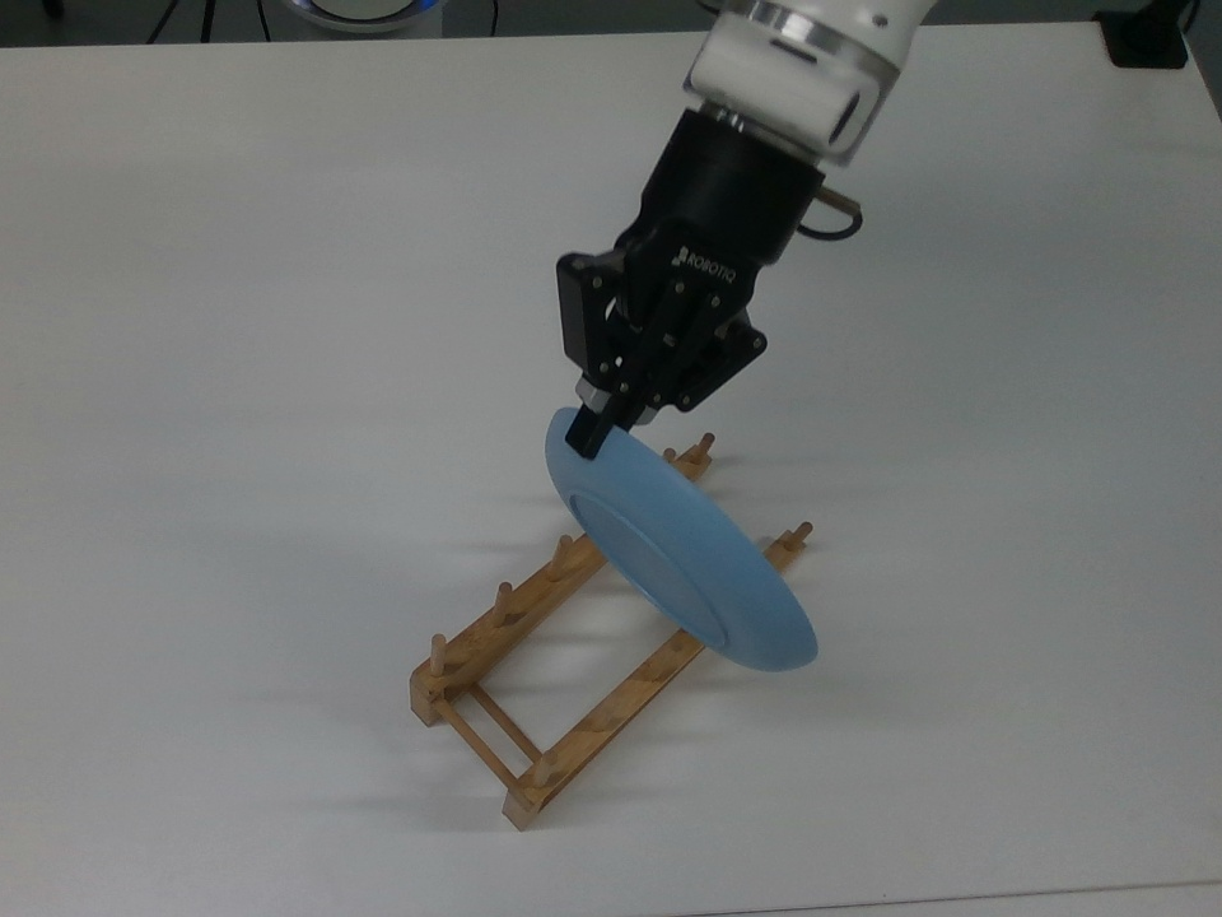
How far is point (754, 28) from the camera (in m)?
0.465
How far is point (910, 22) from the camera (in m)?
0.503
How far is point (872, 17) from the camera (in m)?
0.489
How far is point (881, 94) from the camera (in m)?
0.512
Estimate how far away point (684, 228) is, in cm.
53.7
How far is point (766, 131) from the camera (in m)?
0.516
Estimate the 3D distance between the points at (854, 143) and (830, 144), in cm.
1.8
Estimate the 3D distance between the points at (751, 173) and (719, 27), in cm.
7.5
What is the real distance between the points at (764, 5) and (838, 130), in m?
0.065
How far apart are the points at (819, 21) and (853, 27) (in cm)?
1.6
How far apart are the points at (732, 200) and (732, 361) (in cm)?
10.0
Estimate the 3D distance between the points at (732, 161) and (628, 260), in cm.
6.5
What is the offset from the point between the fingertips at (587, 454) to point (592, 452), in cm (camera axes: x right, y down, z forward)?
0.1, -0.1, -1.4
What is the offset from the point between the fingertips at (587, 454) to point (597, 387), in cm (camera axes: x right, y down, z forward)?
0.3, -3.3, -2.1
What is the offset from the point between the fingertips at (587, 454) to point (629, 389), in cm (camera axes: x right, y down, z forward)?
1.8, -3.3, -2.6
